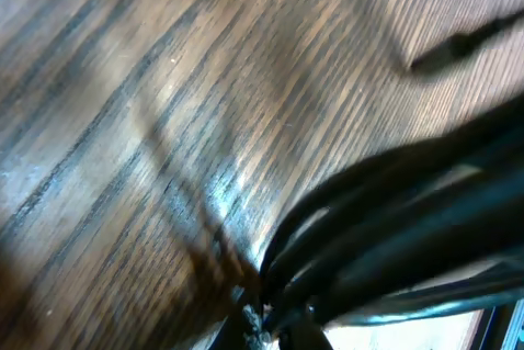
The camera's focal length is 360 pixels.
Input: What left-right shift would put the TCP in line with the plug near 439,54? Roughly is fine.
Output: Probably 7 cm right.
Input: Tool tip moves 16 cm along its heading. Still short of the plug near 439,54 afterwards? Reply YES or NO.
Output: NO
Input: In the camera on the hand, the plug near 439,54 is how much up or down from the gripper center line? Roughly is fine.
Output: 5 cm up in the wrist view.
